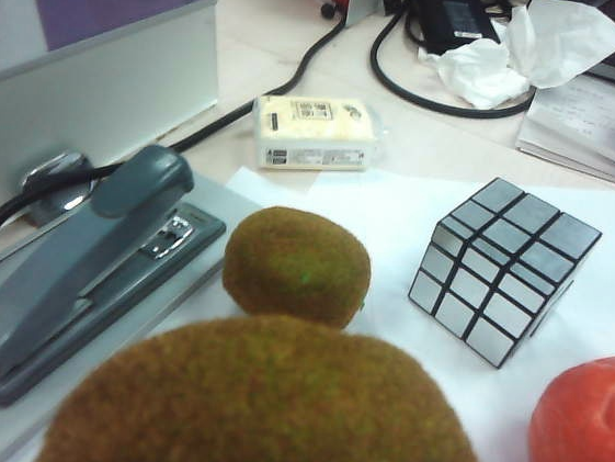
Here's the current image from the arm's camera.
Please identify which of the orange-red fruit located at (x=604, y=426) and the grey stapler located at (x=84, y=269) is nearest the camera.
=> the orange-red fruit
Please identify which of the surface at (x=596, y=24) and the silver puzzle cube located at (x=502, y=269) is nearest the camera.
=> the silver puzzle cube located at (x=502, y=269)
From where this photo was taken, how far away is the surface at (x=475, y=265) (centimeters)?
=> It's 22.1 cm away.
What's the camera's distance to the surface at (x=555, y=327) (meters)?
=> The camera is 0.260 m from the surface at (x=555, y=327).
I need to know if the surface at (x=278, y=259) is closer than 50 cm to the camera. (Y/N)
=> Y
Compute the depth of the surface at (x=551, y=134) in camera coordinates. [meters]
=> It's about 0.392 m away.
